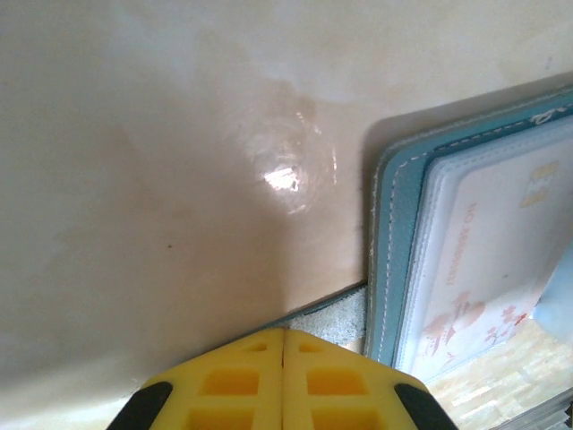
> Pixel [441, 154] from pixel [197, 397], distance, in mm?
approximately 65 millimeters
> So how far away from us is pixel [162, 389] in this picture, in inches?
approximately 2.4 inches
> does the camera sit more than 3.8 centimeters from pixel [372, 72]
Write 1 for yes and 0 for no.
1
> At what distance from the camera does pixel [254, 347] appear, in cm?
approximately 8.0 centimeters
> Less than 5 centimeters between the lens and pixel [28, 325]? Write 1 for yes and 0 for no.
0
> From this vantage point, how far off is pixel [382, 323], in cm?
approximately 10.0 centimeters
